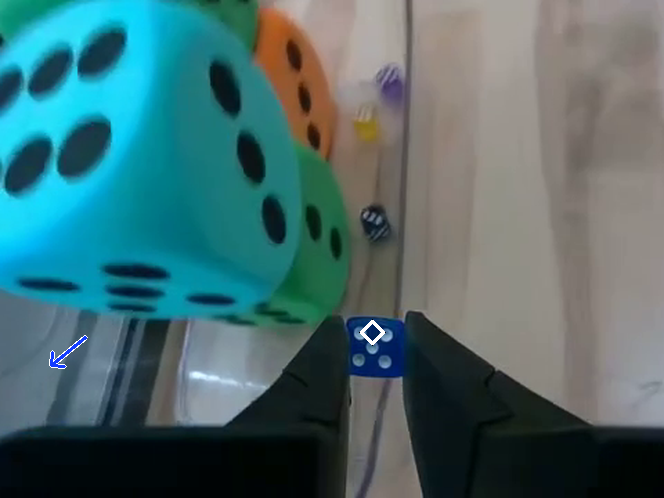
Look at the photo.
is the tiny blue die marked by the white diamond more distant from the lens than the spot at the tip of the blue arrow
no
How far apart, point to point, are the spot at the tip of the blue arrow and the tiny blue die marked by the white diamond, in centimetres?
31.7
